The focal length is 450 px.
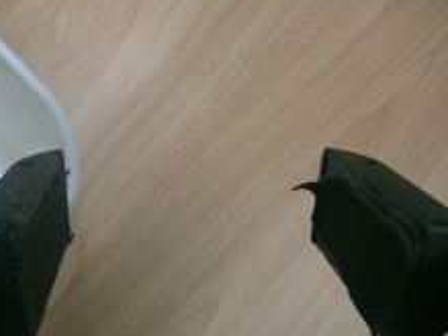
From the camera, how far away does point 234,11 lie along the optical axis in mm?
258

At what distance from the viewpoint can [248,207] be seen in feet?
0.709

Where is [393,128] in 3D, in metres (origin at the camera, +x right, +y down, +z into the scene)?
(0.089, -0.021, 0.252)

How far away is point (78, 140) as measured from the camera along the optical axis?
208mm

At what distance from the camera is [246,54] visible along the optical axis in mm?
249

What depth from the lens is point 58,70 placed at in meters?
0.220

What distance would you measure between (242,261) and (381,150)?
0.320ft

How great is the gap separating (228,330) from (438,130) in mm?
159

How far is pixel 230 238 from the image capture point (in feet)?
0.683

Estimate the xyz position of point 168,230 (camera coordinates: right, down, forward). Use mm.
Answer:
(-26, 29, 203)

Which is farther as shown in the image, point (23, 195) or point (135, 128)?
point (135, 128)

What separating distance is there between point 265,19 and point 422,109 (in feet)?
0.326

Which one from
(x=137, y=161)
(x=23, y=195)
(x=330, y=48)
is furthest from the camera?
(x=330, y=48)

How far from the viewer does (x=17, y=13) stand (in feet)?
0.742

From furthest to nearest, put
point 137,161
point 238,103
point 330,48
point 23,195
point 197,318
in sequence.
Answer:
point 330,48 > point 238,103 > point 137,161 > point 197,318 > point 23,195

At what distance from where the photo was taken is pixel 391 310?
80 millimetres

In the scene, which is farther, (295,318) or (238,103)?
(238,103)

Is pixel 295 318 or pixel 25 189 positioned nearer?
pixel 25 189

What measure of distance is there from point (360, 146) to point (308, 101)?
3.6 cm

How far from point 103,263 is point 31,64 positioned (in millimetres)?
108

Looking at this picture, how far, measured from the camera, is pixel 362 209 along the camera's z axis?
89 mm

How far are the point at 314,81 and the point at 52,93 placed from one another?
0.138m

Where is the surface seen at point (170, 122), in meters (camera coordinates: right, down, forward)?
(-0.027, -0.023, 0.223)
